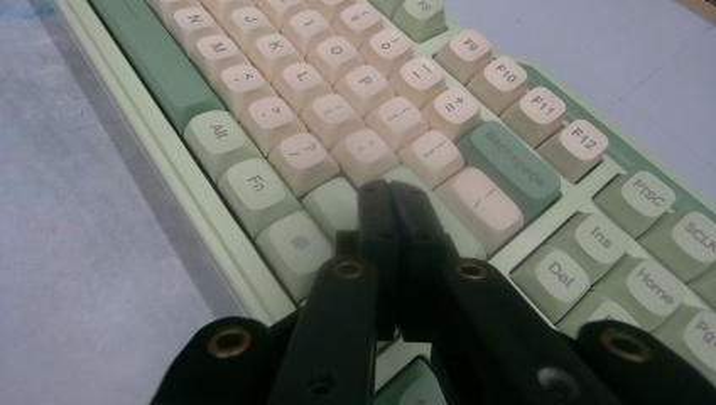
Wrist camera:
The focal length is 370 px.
Depth-wise, the spot at pixel x=363, y=275 or the spot at pixel x=56, y=307: which comes first?
The spot at pixel x=363, y=275.
Point to the keyboard. It may not be in the frame, in which case answer null.
x=338, y=76
Find the distance between the spot at pixel x=613, y=166 and the camera.
5.4 inches.
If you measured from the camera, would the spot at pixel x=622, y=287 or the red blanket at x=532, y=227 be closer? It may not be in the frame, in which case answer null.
null
